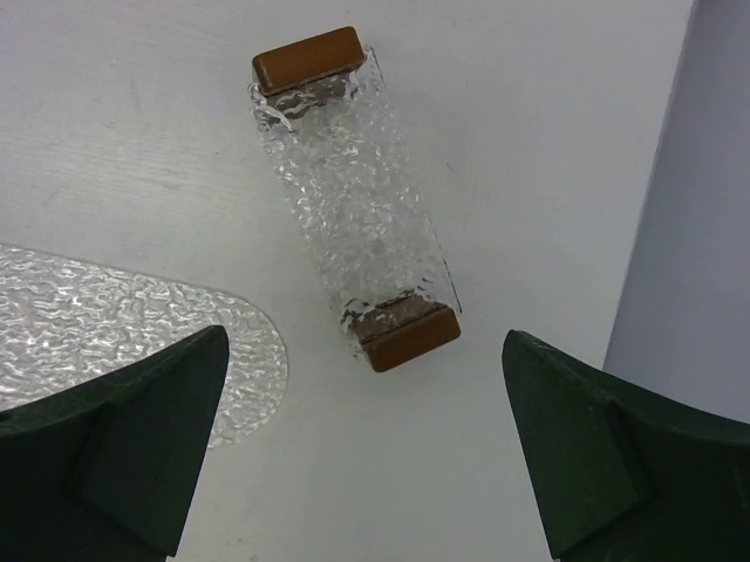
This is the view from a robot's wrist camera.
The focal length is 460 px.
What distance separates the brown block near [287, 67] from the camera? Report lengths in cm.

The z-distance from the camera to the brown block near [287, 67] is 24.4 cm.

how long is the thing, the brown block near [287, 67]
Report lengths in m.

The maximum extent of the brown block near [287, 67] is roughly 0.059 m.

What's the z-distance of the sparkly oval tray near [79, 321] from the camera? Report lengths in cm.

Along the camera's viewing axis, the sparkly oval tray near [79, 321] is 30.5 cm out.

